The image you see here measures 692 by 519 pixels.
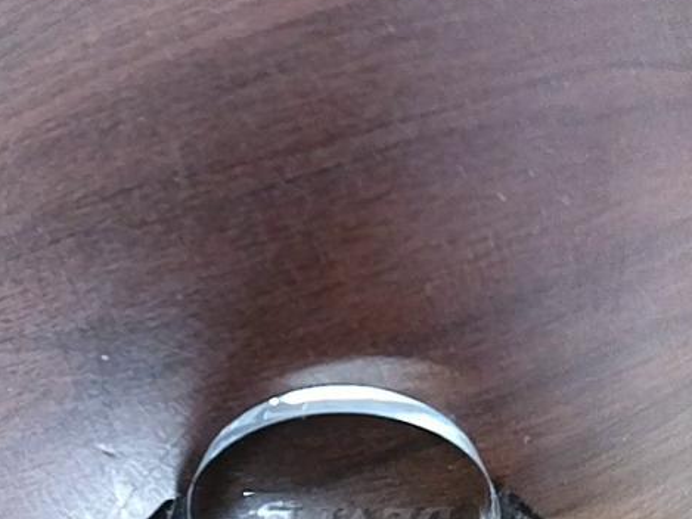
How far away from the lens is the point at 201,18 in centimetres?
7.5

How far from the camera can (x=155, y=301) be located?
8.4 cm

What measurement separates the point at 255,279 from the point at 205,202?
0.015 metres

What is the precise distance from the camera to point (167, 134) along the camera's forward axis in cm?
7.9

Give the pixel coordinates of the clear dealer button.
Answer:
(341, 497)

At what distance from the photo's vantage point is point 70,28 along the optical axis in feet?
0.244

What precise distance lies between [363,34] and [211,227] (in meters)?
0.041

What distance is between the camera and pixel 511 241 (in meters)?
0.084

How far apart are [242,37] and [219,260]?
38 millimetres

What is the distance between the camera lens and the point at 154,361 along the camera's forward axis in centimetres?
8.6

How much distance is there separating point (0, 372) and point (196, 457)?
4.6 centimetres

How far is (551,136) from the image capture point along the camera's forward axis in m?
0.081

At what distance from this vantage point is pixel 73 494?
0.301ft

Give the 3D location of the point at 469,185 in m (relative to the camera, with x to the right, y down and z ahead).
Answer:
(0.021, -0.013, 0.082)

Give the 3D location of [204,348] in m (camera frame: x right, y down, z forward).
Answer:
(-0.025, 0.016, 0.086)
